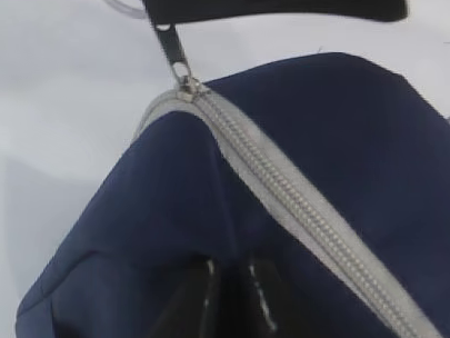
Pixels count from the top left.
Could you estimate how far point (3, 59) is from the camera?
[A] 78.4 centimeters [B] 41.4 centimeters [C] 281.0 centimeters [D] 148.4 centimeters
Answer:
[B]
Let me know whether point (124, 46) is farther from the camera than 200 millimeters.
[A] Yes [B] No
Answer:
[A]
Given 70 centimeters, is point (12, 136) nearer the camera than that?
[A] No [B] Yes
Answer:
[B]
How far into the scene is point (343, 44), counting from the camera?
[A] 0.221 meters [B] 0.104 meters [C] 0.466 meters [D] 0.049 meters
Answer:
[C]
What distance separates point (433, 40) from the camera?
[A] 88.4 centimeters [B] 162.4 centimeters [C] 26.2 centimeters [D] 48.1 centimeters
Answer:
[D]
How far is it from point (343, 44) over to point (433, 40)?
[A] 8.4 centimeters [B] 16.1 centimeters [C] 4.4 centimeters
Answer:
[A]
